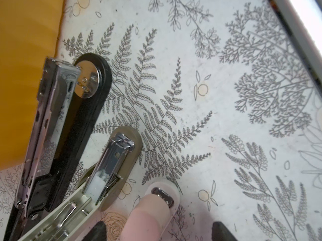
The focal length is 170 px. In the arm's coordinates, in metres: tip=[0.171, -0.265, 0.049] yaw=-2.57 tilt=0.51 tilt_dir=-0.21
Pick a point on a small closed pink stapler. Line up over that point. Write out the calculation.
Small closed pink stapler: at (148, 234)
Going straight down, the gripper lands at: (161, 227)
Gap right in the picture ≈ -0.009 m
Gap up in the picture ≈ -0.006 m
Picture right, in the arm's axes = (cos(yaw), sin(yaw)) = (cos(-2.57), sin(-2.57)) = (-0.841, -0.541)
Picture up, in the arm's axes = (-sin(yaw), cos(yaw)) = (0.541, -0.841)
Move = gap right · picture right + gap up · picture up = -0.009 · (-0.841, -0.541) + (-0.006) · (0.541, -0.841) = (0.004, 0.010) m
New position = tip + move = (0.171, -0.265) + (0.004, 0.010) = (0.175, -0.255) m
Length of the move = √(0.004² + 0.010²) = 0.011 m
Lined up before the move (within 0.02 m)? 0.011 < 0.02, so yes
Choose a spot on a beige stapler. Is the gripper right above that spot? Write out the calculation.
Beige stapler: at (57, 226)
Going straight down, the gripper lands at: (161, 227)
Gap right in the picture ≈ -0.079 m
Gap up in the picture ≈ -0.015 m
Picture right, in the arm's axes = (cos(yaw), sin(yaw)) = (cos(-2.57), sin(-2.57)) = (-0.841, -0.541)
Picture up, in the arm's axes = (-sin(yaw), cos(yaw)) = (0.541, -0.841)
Move = gap right · picture right + gap up · picture up = -0.079 · (-0.841, -0.541) + (-0.015) · (0.541, -0.841) = (0.058, 0.055) m
New position = tip + move = (0.171, -0.265) + (0.058, 0.055) = (0.229, -0.210) m
Length of the move = √(0.058² + 0.055²) = 0.080 m
Lined up (within 0.02 m)? 0.080 ≥ 0.02, so no
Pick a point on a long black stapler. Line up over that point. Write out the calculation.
Long black stapler: at (83, 122)
Going straight down, the gripper lands at: (161, 227)
Gap right in the picture ≈ -0.084 m
Gap up in the picture ≈ 0.054 m
Picture right, in the arm's axes = (cos(yaw), sin(yaw)) = (cos(-2.57), sin(-2.57)) = (-0.841, -0.541)
Picture up, in the arm's axes = (-sin(yaw), cos(yaw)) = (0.541, -0.841)
Move = gap right · picture right + gap up · picture up = -0.084 · (-0.841, -0.541) + 0.054 · (0.541, -0.841) = (0.100, 0.000) m
New position = tip + move = (0.171, -0.265) + (0.100, 0.000) = (0.271, -0.265) m
Length of the move = √(0.100² + 0.000²) = 0.100 m
Lined up before the move (within 0.02 m)? 0.100 ≥ 0.02, so no
